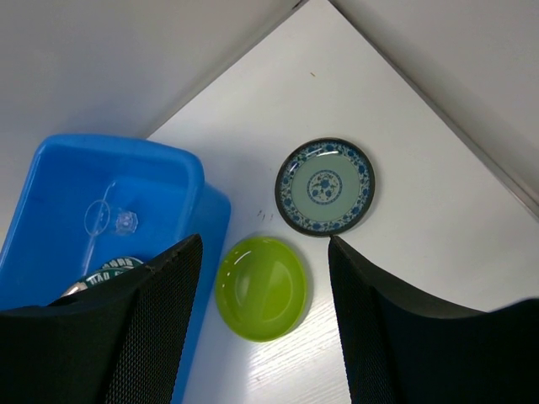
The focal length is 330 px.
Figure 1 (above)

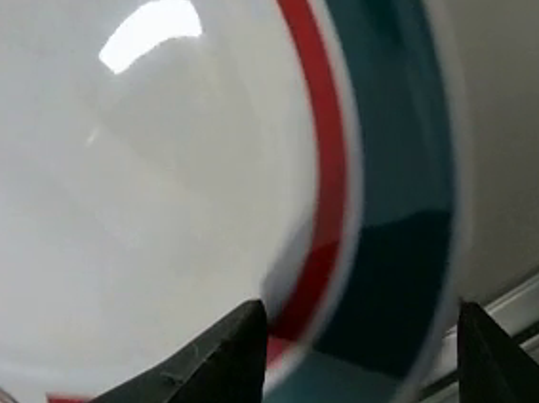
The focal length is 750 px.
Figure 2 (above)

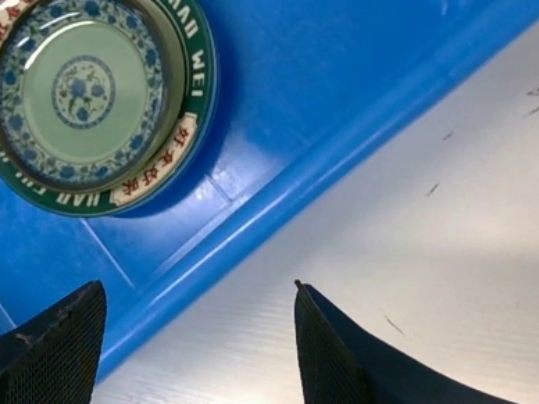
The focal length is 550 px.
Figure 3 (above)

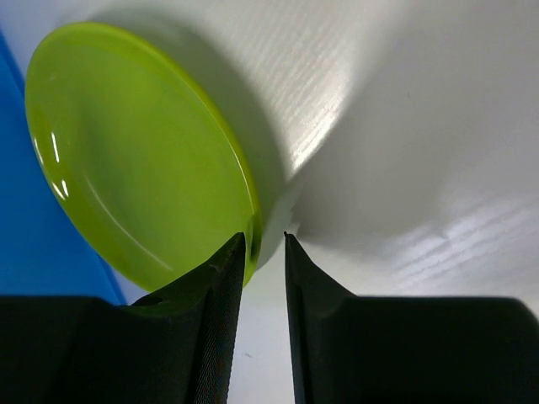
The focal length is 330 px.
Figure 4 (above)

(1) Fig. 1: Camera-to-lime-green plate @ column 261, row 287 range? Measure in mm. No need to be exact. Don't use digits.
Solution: Four hundred ninety-eight millimetres
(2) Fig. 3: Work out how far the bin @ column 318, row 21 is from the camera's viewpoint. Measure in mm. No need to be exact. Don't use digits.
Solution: Three hundred eighty-six millimetres
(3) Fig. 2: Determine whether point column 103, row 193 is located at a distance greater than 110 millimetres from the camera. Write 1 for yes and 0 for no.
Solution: 1
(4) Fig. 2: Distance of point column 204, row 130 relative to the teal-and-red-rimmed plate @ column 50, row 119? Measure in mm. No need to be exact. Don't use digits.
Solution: Thirty millimetres
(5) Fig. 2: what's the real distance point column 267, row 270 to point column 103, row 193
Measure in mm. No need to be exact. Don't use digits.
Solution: Thirty-five millimetres
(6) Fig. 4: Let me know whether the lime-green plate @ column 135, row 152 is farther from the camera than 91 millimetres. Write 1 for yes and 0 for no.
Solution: 1
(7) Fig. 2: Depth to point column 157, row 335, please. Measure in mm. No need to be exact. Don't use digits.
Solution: One hundred sixty-two millimetres
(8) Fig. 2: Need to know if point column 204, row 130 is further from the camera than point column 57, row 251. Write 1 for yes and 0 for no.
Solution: 0
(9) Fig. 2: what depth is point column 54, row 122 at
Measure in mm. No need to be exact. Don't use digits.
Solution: One hundred forty-five millimetres
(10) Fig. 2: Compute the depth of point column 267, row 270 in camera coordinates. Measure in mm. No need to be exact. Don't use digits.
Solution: One hundred forty-four millimetres
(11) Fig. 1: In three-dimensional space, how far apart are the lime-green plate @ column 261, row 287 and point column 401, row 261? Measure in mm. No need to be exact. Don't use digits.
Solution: Two hundred four millimetres
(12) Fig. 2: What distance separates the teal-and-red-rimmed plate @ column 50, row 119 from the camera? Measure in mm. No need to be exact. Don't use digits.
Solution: One hundred forty-five millimetres
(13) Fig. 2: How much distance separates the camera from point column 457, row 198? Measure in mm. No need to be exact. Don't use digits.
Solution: One hundred twenty-nine millimetres
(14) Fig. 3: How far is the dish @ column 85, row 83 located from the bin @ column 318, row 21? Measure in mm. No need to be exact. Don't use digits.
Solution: One hundred seventy-three millimetres
